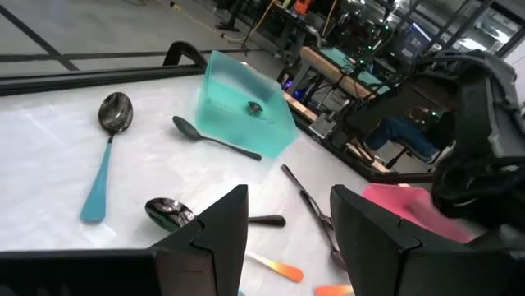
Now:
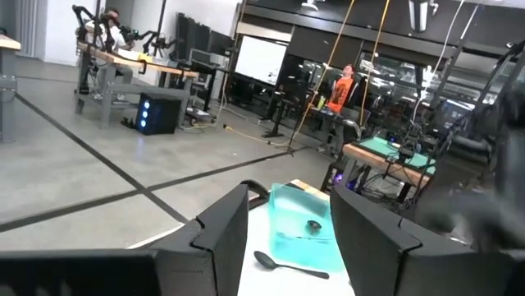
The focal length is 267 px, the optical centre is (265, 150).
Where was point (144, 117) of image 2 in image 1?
out of view
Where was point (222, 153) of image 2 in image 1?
[166, 35]
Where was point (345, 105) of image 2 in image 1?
[312, 9]
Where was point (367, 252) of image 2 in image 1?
on the gripper
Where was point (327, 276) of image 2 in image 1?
[259, 158]
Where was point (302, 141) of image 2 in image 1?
[258, 42]
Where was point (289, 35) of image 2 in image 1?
out of view
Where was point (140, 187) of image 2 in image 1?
[54, 53]
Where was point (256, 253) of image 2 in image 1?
[176, 119]
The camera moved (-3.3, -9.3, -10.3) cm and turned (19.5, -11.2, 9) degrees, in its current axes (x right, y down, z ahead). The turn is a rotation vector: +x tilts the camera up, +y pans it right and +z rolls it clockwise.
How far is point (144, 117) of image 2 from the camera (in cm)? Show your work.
In image 1: out of view, so can't triangulate
Depth ≈ 307.7 cm
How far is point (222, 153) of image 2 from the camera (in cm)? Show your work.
In image 1: (166, 35)
Lens distortion: small
Corrected for the turn = (166, 35) rotated by (-19.5, 11.2, -9) degrees = (219, 146)
Disparity in y = 146 - 153 = -7 px, too small to triangulate
Depth ≈ 331.0 cm
